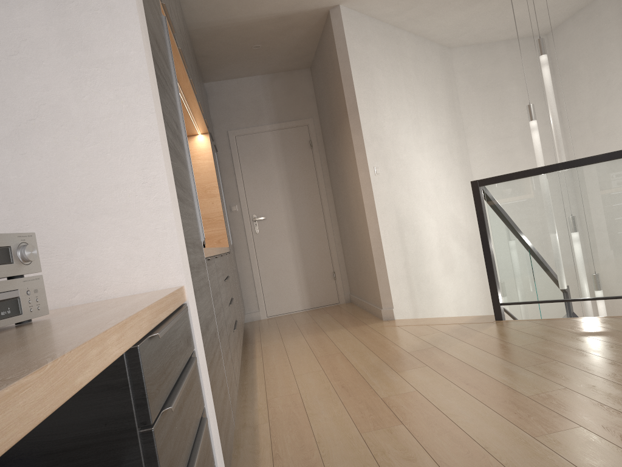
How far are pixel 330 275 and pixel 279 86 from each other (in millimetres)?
2211

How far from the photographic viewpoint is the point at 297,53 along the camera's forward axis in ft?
18.3

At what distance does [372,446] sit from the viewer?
79.9 inches

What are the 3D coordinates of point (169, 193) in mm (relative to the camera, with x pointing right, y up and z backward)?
(-376, 106, -1434)

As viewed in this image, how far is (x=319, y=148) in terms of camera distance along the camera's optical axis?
20.1 ft

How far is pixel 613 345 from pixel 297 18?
3.53 m

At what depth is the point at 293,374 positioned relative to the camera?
3.31 metres

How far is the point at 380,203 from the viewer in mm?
4611

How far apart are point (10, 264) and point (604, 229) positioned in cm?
334

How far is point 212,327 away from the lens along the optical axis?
6.55 ft

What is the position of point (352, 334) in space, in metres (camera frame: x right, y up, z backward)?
(0.32, -0.79, -4.23)

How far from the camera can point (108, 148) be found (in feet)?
4.66

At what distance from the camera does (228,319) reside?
9.55 feet

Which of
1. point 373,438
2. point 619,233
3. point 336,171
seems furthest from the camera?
point 336,171

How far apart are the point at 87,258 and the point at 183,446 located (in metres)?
0.61

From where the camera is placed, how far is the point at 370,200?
457 cm

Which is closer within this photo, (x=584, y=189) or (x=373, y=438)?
(x=373, y=438)

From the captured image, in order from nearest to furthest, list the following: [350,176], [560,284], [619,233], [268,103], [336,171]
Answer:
[619,233] < [560,284] < [350,176] < [336,171] < [268,103]

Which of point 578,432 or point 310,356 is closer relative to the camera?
point 578,432

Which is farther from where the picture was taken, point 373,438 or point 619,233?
point 619,233

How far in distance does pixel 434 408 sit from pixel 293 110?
4.41m

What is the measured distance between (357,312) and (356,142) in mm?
1692

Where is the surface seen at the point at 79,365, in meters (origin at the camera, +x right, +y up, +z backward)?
(-0.24, -0.14, -0.55)
